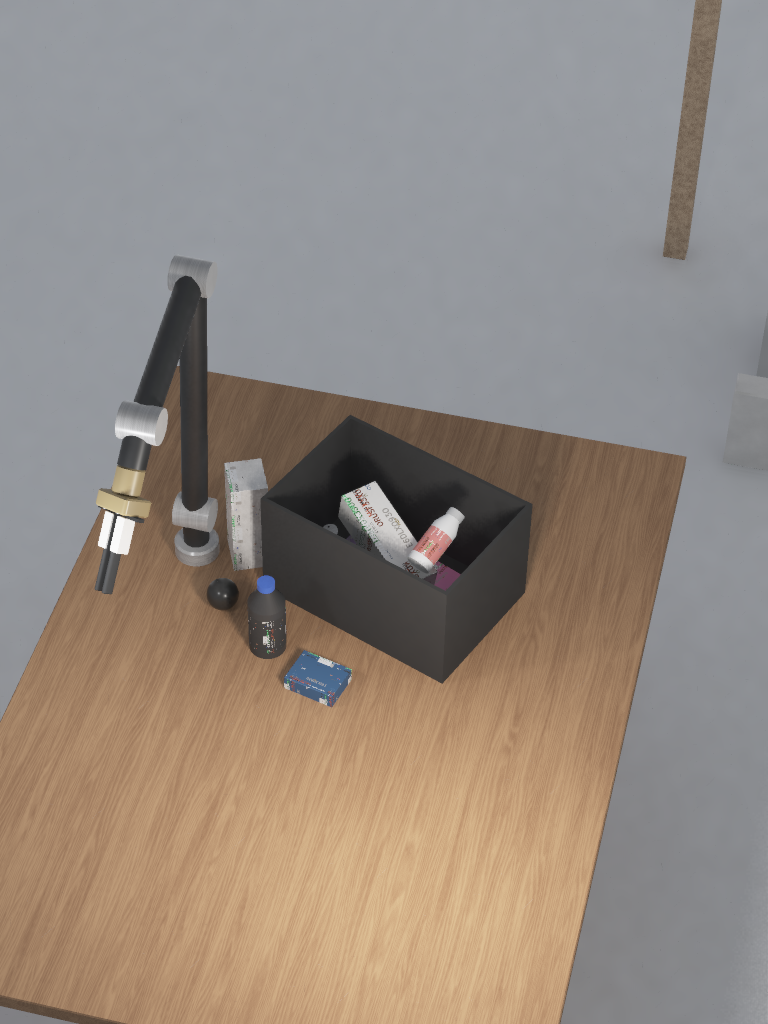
Input: Compute the norm of the vector from the box @ (317, 678) to the point at (449, 625). (in centimetres) Round it.
Output: 24
Input: Please tell me the depth of the bottle @ (267, 620) as seen from the camera. (in centimetres) Round it.
Output: 387
Input: Looking at this photo, what's the depth of the ball @ (222, 594)? (in centimetres) Round it.
Output: 398
Input: Give me the depth of the box @ (317, 678). (in centimetres) Round it.
Output: 387
Input: How far apart are the ball @ (222, 594) and the bottle @ (267, 620) in real space, point to point? (in centimetres) Round it.
Output: 14
Input: quick q: the point at (207, 736) under 200 cm from the cam? Answer yes or no.
Output: No
Input: Work out how far the point at (479, 523) is from the camera's viewpoint. (in centimetres) Round it.
Output: 401
Input: Length of the straight line joining the point at (207, 736) and the point at (402, 553)? (in centimetres) Round it.
Output: 45
